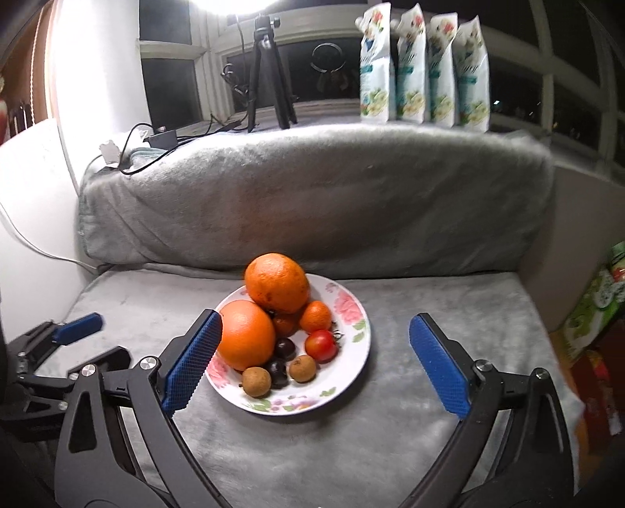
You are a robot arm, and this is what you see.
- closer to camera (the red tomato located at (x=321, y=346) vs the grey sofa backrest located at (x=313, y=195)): red tomato
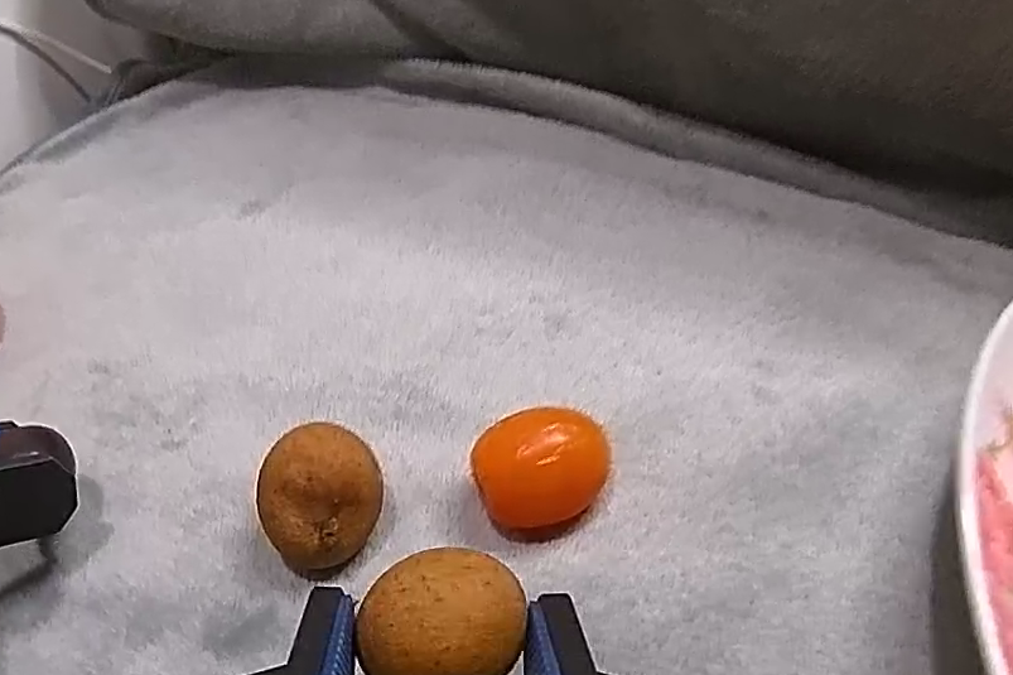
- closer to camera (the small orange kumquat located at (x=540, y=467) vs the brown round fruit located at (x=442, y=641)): brown round fruit
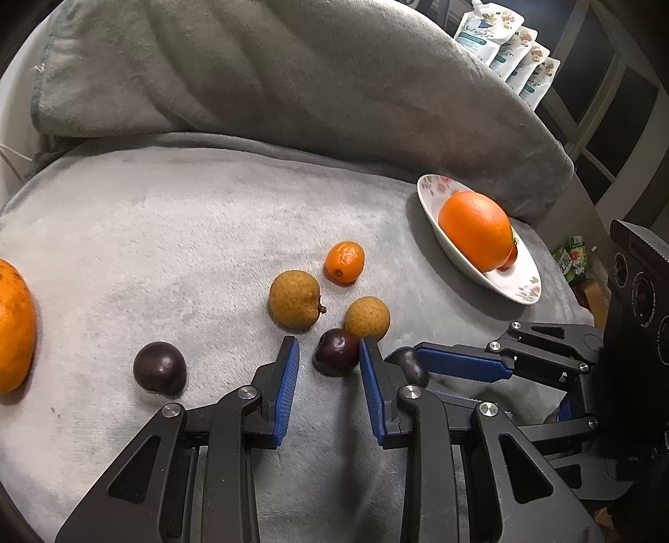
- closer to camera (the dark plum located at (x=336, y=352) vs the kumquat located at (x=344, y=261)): dark plum
